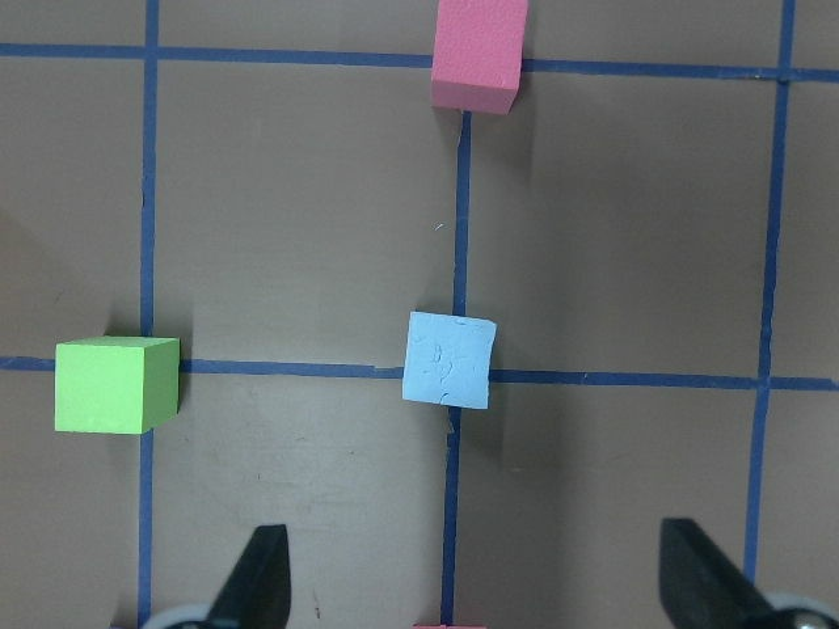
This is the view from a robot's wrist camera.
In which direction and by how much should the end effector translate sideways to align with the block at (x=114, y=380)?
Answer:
left 224 millimetres
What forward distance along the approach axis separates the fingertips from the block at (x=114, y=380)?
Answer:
around 251 millimetres
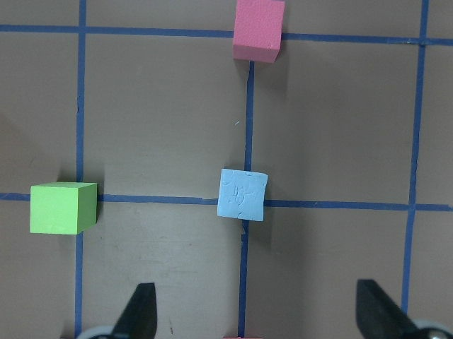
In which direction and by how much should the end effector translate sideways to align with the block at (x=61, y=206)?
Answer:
left 224 millimetres
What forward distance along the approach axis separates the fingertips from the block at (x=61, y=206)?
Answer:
around 251 millimetres
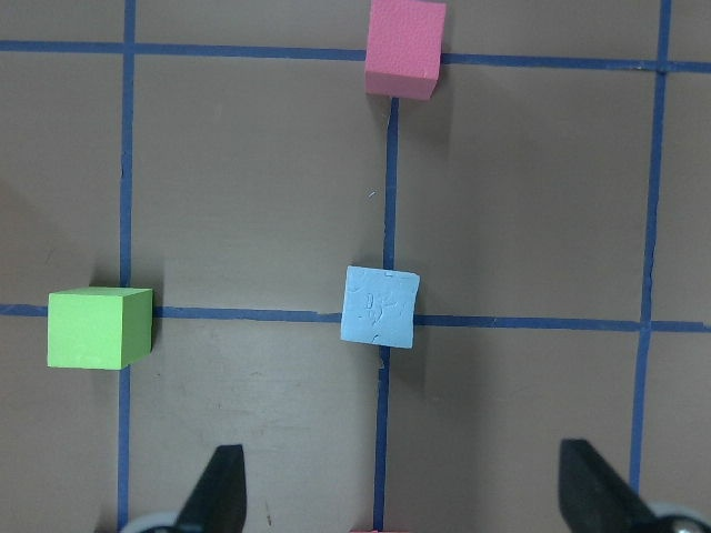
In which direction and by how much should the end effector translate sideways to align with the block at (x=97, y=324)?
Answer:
left 224 millimetres
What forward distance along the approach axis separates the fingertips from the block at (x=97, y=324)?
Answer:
around 252 millimetres
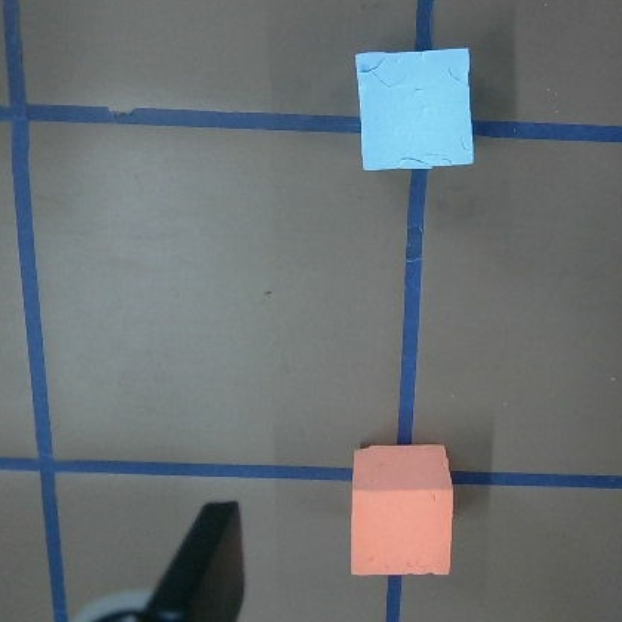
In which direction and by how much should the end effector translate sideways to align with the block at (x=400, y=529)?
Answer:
left 10 millimetres
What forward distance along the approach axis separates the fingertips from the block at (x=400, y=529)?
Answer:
around 245 millimetres
